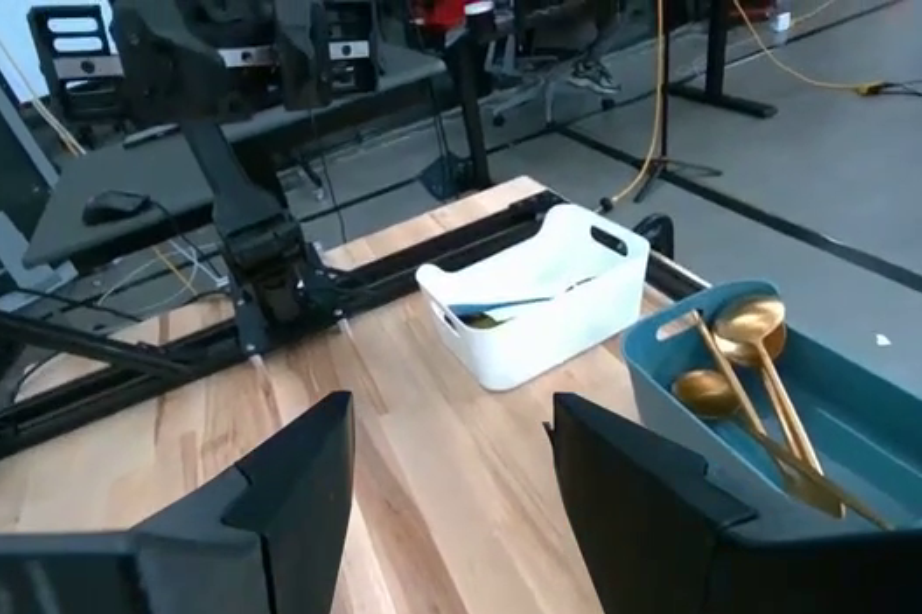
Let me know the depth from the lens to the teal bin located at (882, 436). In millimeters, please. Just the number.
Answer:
384
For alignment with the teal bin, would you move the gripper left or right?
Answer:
right
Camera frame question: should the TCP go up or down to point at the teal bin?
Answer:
down
